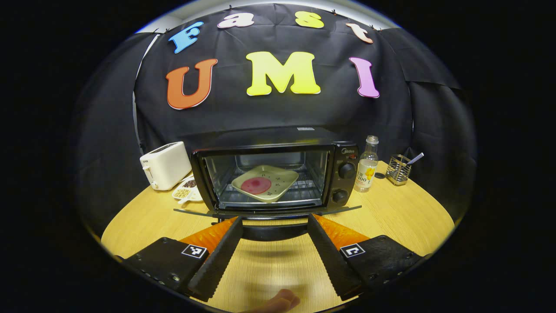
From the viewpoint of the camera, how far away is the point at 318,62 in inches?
19.32

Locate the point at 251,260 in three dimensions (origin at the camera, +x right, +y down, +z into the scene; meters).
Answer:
(-0.046, 0.212, 0.191)

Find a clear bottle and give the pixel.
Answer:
(367, 164)

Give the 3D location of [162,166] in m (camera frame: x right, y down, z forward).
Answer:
(-0.394, 0.025, 0.365)

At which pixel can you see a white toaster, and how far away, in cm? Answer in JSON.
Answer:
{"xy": [165, 165], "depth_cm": 37.8}

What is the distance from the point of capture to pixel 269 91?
537mm

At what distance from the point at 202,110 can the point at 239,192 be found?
0.481m

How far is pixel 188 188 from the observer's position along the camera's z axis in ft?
1.296

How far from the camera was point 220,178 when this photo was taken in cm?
31.9

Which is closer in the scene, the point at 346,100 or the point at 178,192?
the point at 178,192

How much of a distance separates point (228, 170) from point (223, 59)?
1.968 ft

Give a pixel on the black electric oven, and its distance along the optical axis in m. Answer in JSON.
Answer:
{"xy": [278, 174], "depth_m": 0.385}

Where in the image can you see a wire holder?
(398,169)

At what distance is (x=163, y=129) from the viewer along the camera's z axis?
54.7 cm

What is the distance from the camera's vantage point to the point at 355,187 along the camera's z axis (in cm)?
37.4

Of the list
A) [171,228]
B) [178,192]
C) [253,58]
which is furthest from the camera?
[253,58]

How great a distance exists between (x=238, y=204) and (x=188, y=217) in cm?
16.0

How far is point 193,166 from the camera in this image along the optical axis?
0.786 feet

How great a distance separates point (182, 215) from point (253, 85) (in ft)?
2.010

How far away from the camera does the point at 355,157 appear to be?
236 mm

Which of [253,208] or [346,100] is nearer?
[253,208]
